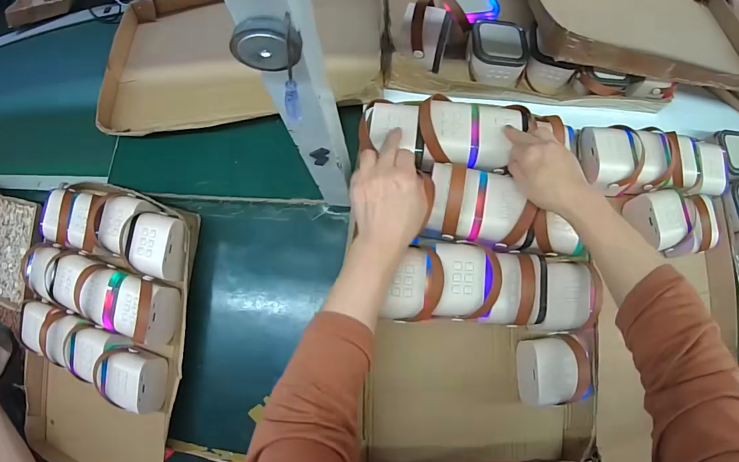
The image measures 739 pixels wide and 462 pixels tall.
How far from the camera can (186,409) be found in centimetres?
55.1

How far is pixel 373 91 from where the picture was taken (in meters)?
0.568

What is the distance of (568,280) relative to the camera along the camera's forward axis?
1.497 feet

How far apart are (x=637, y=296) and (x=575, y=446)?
286 mm

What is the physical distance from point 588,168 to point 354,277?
0.357 m

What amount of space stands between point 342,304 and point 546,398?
0.880 ft

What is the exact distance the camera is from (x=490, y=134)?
0.496 metres

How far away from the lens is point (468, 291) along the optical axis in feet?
1.495

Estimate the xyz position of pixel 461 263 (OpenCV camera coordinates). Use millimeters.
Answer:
(106, 38, 464)

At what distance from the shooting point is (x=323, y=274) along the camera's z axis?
1.904 ft

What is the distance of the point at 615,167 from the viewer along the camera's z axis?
53.9 cm

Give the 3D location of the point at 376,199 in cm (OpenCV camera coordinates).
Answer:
(0.7, -3.2, 42.1)

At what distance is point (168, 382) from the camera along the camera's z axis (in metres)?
0.545

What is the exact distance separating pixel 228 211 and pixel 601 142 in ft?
2.104

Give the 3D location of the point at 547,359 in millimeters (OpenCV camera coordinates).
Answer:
(205, 155, 432)

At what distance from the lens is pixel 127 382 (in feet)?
1.535

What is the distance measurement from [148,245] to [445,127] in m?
0.429
